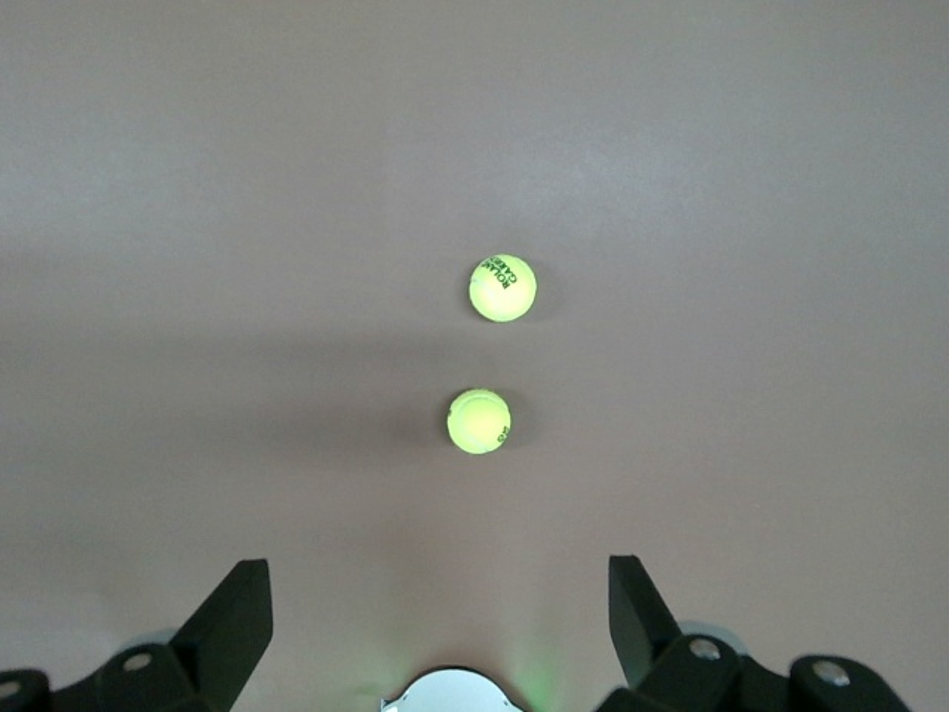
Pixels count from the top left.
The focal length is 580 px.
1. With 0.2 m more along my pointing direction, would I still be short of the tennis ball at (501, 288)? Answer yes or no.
yes
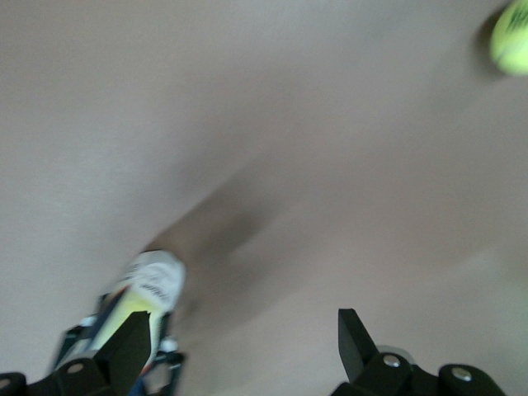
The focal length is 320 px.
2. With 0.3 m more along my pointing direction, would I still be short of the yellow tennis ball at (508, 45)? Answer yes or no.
no
